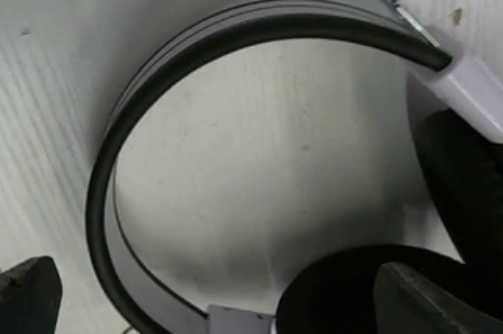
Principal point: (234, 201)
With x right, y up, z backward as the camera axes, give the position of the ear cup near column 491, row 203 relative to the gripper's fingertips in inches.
3.6, 0.6, -2.2
